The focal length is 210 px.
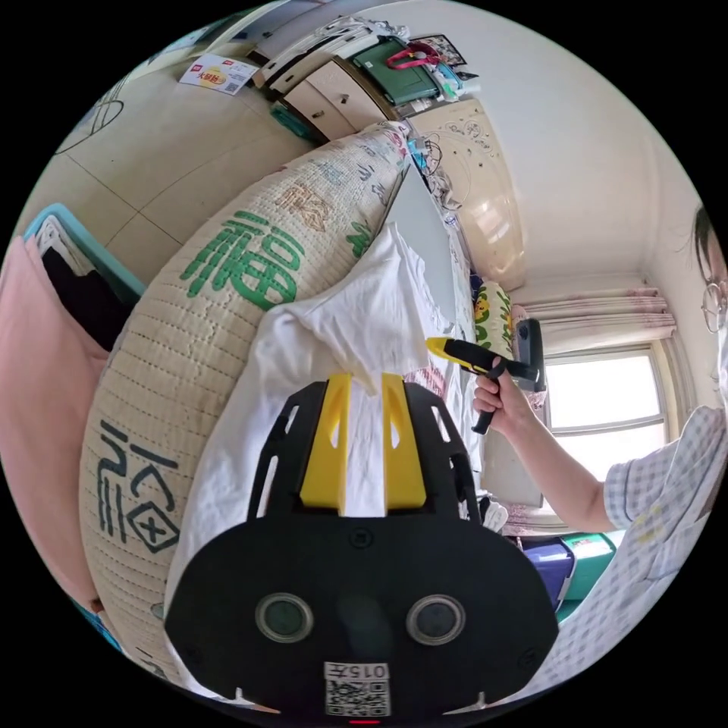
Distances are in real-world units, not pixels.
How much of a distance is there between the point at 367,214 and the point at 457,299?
2.743 feet

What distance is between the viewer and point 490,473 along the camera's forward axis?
167.3 cm

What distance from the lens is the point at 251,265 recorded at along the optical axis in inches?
6.42

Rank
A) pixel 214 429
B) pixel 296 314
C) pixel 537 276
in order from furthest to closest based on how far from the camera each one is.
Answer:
pixel 537 276
pixel 296 314
pixel 214 429

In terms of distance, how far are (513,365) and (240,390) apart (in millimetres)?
318

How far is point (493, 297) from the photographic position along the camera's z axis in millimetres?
1607

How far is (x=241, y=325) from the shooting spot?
6.00 inches

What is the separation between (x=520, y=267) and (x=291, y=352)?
2.903 meters

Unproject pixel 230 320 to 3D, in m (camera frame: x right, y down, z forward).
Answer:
(-0.107, -0.040, 0.146)

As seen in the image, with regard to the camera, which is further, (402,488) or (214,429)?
(214,429)

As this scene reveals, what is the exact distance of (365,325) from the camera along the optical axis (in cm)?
25.7

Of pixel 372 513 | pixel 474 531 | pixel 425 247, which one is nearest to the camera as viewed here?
pixel 474 531

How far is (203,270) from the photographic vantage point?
134 millimetres

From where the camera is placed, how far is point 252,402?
0.145 metres

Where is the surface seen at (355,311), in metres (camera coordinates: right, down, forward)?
(-0.014, -0.071, 0.248)

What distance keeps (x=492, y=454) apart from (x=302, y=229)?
2.213m

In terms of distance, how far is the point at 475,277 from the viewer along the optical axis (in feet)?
5.829

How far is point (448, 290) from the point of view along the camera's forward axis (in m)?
0.766

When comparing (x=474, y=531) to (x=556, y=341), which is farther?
(x=556, y=341)

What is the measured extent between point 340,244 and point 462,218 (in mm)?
2104

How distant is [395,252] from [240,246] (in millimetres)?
286

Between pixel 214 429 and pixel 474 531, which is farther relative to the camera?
pixel 214 429

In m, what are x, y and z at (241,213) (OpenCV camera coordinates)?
(-0.135, -0.169, 0.168)
